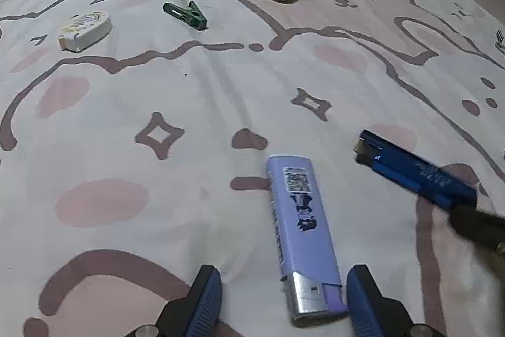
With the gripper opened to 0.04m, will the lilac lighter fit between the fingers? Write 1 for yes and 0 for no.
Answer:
1
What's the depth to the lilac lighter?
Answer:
0.119m
